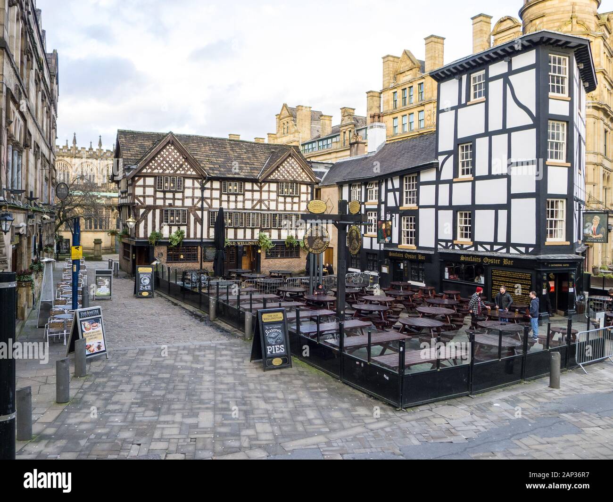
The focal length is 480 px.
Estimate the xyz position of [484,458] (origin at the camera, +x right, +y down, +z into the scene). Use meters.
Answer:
(2.71, 3.16, 7.23)

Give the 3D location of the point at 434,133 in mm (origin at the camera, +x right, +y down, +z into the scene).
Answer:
(7294, -6691, 26984)

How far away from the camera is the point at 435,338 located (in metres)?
10.3

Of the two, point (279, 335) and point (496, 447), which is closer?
point (496, 447)

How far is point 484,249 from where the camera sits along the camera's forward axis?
2236 cm

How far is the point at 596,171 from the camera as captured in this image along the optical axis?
35.0m

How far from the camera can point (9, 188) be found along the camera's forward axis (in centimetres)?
1517

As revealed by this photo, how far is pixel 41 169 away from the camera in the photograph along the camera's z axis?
26500mm

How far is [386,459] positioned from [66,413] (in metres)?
5.79

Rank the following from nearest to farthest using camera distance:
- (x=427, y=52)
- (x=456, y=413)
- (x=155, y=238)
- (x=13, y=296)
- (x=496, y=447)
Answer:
(x=13, y=296) → (x=496, y=447) → (x=456, y=413) → (x=155, y=238) → (x=427, y=52)

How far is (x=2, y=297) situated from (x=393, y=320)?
13697 mm

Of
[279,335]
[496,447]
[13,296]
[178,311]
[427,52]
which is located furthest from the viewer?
[427,52]

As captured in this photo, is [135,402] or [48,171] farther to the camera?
[48,171]

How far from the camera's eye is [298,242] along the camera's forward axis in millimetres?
37281

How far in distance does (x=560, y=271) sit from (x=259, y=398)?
15827 mm

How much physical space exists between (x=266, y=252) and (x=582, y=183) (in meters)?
21.3

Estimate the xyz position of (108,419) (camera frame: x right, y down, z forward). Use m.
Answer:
(-3.51, 2.98, 8.41)

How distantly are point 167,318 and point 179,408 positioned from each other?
9.69 m

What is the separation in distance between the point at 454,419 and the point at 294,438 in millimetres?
3071

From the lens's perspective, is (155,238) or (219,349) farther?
(155,238)

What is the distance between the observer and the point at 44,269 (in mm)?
21859

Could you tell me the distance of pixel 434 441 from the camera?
7820mm

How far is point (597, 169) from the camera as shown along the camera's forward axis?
115ft
